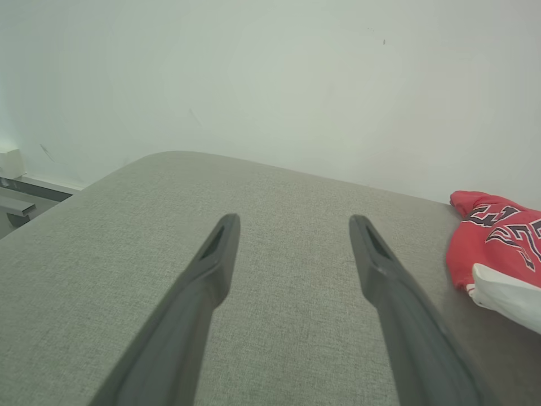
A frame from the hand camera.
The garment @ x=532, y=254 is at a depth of 26.6cm.
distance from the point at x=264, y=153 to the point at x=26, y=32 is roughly 64.1cm
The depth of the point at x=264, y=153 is 66.6cm.
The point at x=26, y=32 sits 63.0cm from the camera.
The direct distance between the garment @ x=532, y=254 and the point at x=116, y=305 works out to 39.9cm.
